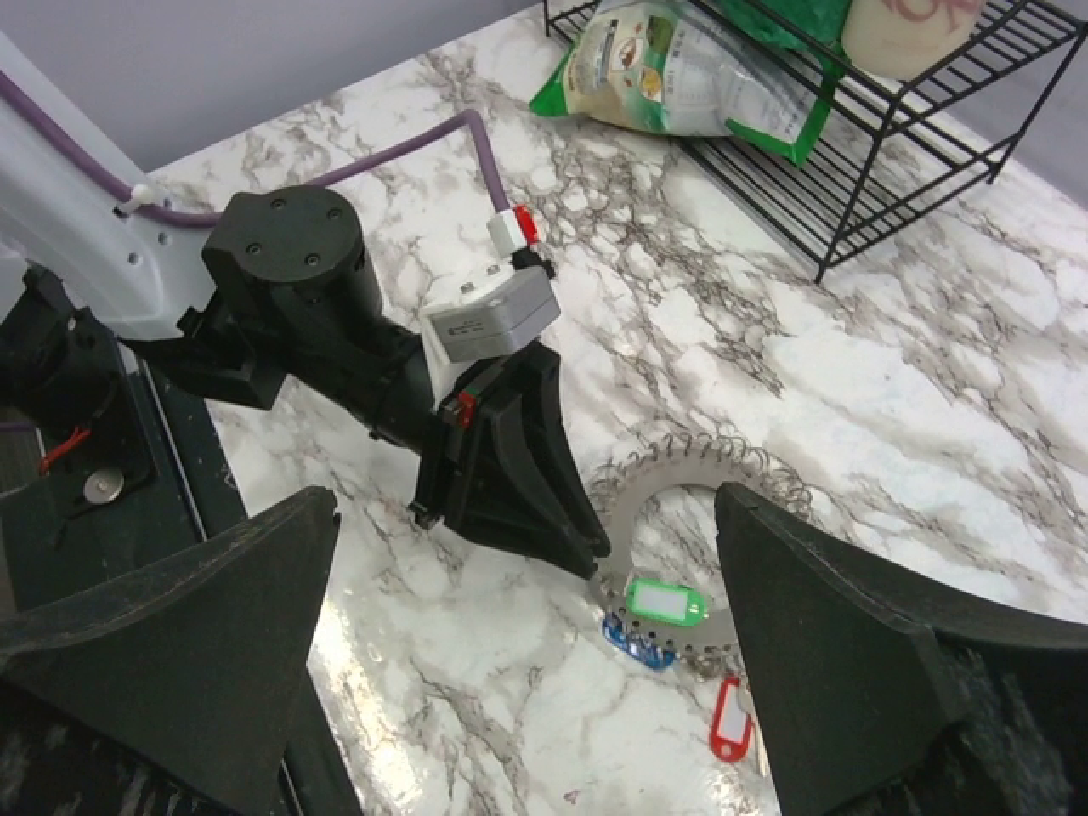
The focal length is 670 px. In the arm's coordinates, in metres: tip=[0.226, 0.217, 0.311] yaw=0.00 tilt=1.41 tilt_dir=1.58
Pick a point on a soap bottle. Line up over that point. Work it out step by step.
Soap bottle: pixel (893, 38)
Spot straight below the gripper: (571, 694)
Gap right in the image: about 0.220 m
Gap up in the image: about 0.356 m
Image right, in the arm's axes = (cos(yaw), sin(yaw)) = (cos(0.00), sin(0.00)) = (1.000, 0.000)
Image up, in the arm's axes = (-sin(yaw), cos(yaw)) = (0.000, 1.000)
Move = gap right * image right + gap up * image up = 0.220 * (1.000, 0.000) + 0.356 * (0.000, 1.000) = (0.220, 0.356) m
Goal = tip + move = (0.226, 0.217) + (0.220, 0.356) = (0.446, 0.573) m
Distance to move = sqrt(0.220^2 + 0.356^2) = 0.418 m
Lined up before the move (within 0.02 m)? 0.418 >= 0.02, so no
